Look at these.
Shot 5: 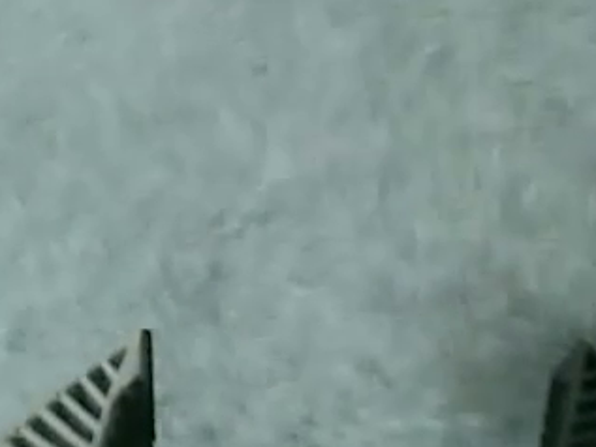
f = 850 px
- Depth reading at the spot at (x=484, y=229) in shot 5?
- Approximately 11.6 in.
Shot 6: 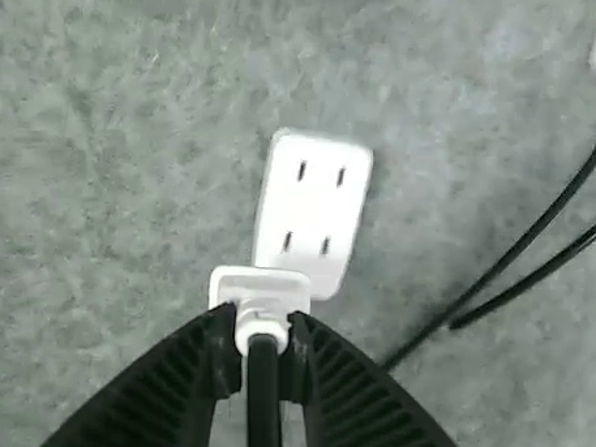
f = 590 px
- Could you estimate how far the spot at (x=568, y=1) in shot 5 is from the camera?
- Approximately 12.9 in.
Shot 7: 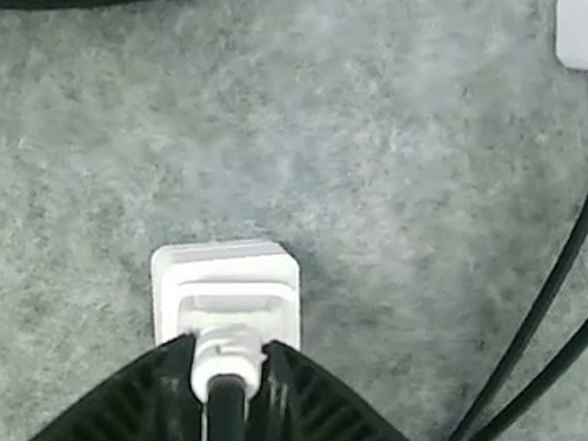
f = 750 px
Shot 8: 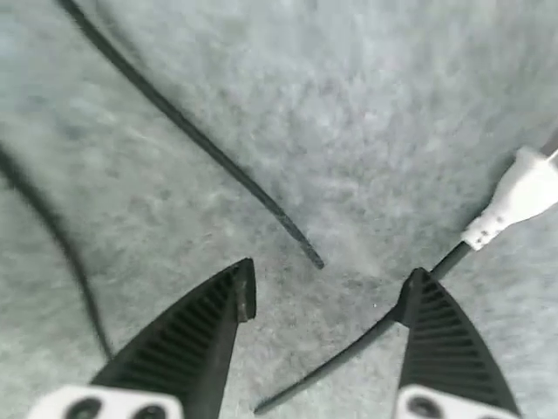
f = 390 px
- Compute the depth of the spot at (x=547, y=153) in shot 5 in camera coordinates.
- Approximately 11.8 in.
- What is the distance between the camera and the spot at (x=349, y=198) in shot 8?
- Approximately 6.0 in.
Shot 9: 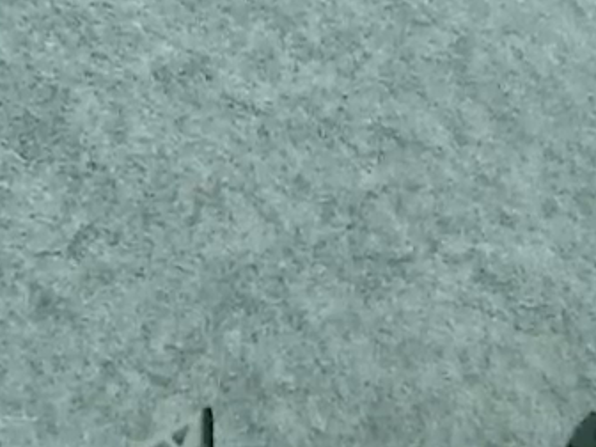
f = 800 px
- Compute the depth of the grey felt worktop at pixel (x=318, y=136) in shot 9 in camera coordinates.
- Approximately 8.6 in.
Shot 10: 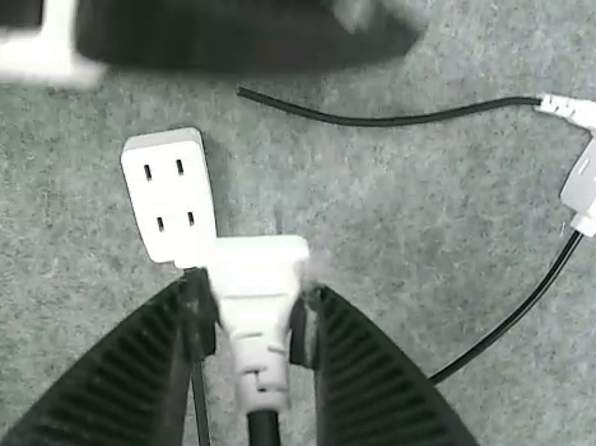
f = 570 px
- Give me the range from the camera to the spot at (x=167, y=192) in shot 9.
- Approximately 7.6 in.
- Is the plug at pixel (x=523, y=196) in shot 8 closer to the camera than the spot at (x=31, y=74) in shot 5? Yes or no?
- Yes.
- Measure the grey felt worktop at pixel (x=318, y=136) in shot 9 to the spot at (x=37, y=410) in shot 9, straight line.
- Approximately 4.1 in.
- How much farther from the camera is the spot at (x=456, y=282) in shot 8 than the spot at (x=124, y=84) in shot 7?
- 0.9 in.
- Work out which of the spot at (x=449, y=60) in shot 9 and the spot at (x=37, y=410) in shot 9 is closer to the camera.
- The spot at (x=37, y=410) in shot 9.
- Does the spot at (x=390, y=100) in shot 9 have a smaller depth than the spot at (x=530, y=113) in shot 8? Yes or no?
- No.
